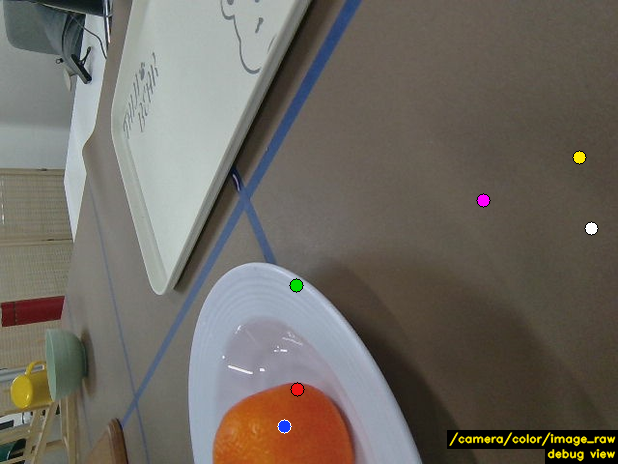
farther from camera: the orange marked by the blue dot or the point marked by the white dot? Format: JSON {"result": "orange marked by the blue dot"}
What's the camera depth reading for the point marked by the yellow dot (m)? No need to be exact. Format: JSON {"result_m": 0.14}
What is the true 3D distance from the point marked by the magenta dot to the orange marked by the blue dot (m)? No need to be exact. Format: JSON {"result_m": 0.13}
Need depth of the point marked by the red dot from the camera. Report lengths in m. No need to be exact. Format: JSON {"result_m": 0.22}
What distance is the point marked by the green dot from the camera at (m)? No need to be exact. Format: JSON {"result_m": 0.20}
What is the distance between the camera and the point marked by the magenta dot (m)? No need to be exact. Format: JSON {"result_m": 0.16}
